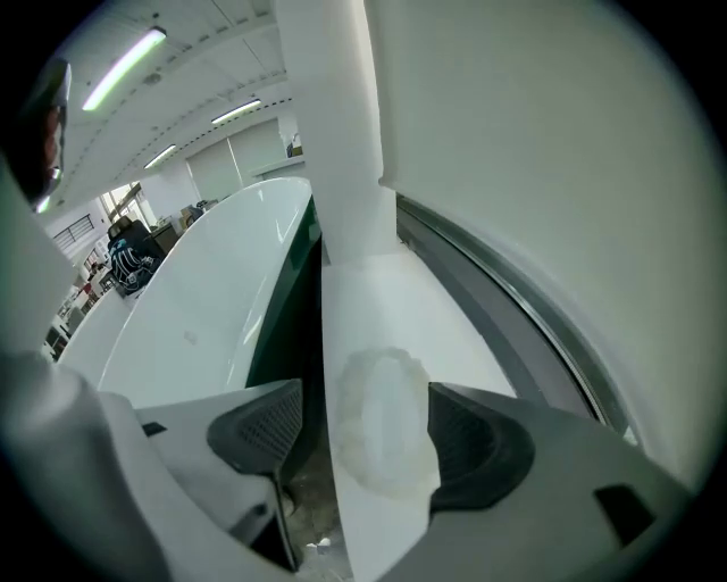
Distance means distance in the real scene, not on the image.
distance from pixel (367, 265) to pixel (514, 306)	323mm
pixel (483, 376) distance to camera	201mm
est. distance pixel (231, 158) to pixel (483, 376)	6643mm
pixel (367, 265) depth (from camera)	432mm
